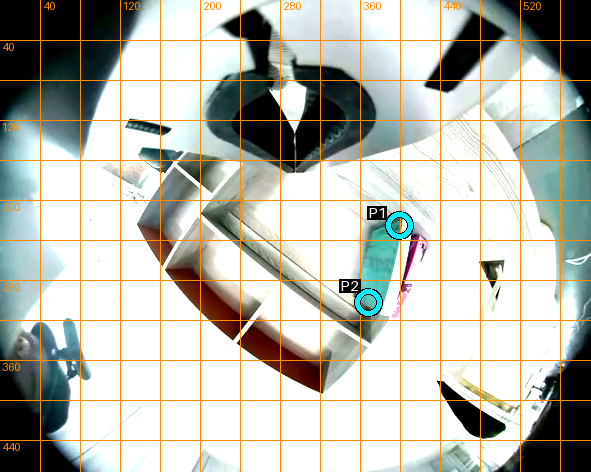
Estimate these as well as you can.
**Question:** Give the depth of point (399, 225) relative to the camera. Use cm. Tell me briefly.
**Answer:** Roughly 32.5 cm.

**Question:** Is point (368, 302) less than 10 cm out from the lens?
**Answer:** nope

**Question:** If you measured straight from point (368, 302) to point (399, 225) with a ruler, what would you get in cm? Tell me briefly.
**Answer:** 22.9 cm

